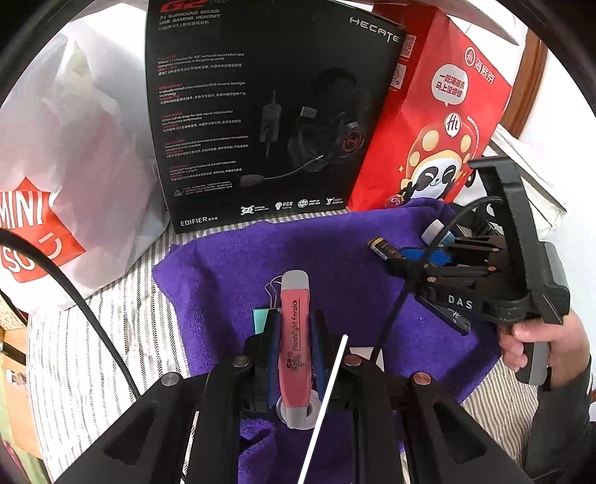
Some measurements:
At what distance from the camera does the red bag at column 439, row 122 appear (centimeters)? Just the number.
18.5
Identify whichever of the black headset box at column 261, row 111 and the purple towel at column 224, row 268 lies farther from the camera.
purple towel
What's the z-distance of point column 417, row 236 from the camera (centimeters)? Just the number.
26.5
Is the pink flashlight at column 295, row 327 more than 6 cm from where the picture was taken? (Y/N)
Y
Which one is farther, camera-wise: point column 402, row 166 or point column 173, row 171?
point column 402, row 166
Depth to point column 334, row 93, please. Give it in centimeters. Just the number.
15.4
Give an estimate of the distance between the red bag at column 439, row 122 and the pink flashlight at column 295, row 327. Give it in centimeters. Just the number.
26.1
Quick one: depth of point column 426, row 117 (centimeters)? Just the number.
17.8
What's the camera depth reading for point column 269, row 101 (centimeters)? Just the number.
14.6
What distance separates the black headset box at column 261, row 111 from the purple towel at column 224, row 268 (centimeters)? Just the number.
13.2
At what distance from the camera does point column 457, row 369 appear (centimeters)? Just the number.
16.8
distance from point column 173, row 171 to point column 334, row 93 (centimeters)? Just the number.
15.1
